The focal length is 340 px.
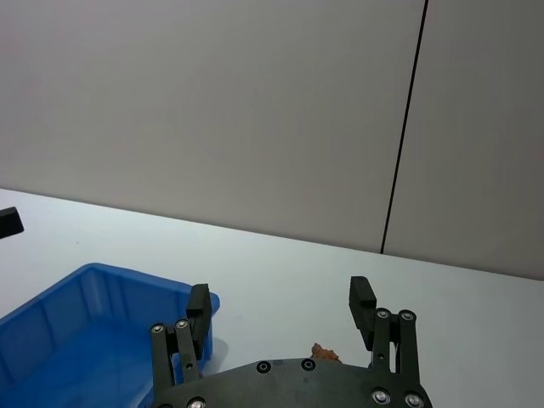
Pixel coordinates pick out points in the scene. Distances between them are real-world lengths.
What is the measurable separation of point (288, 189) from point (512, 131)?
33.3 cm

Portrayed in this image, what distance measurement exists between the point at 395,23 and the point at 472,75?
122 millimetres

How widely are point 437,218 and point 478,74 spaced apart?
21.1 centimetres

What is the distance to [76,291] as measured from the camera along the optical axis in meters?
0.38

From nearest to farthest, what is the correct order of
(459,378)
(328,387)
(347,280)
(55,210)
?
(328,387), (459,378), (347,280), (55,210)

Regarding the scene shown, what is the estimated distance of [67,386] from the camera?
1.058ft

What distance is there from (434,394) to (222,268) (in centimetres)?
31.8

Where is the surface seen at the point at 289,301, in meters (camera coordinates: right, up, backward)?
(0.026, -0.131, -0.453)

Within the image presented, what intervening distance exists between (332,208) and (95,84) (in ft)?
1.59

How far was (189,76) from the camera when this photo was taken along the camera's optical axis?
0.57 m

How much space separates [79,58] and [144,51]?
0.427ft

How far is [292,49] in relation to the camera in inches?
19.69

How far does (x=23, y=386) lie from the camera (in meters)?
0.32

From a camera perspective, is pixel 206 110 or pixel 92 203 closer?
pixel 206 110

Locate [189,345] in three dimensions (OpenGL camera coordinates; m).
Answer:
(-0.032, -0.055, -0.129)

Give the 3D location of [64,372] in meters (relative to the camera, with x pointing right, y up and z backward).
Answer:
(-0.209, -0.171, -0.336)

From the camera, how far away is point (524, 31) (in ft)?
1.32

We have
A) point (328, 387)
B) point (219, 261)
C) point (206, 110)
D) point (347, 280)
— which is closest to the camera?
point (328, 387)

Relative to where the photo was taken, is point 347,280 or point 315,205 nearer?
point 347,280

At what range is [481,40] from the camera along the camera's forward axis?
1.379 feet

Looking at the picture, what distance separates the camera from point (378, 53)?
46.5 cm

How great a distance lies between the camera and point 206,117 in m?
0.58

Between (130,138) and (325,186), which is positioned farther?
(130,138)
